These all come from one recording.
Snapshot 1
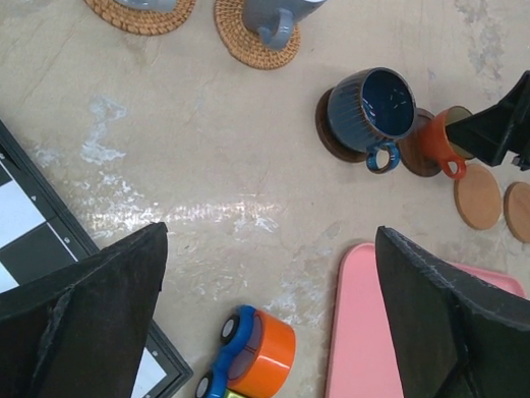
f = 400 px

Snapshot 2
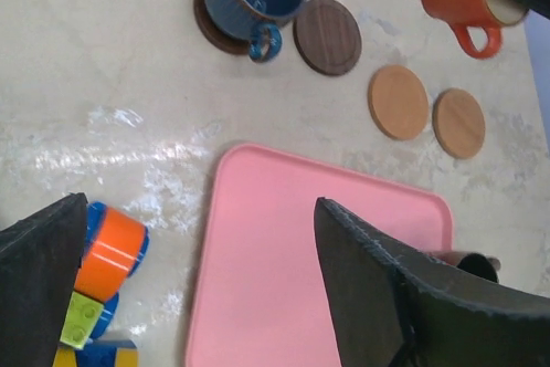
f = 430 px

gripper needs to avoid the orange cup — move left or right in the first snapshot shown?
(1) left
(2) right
(1)
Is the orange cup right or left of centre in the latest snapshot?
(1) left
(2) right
(1)
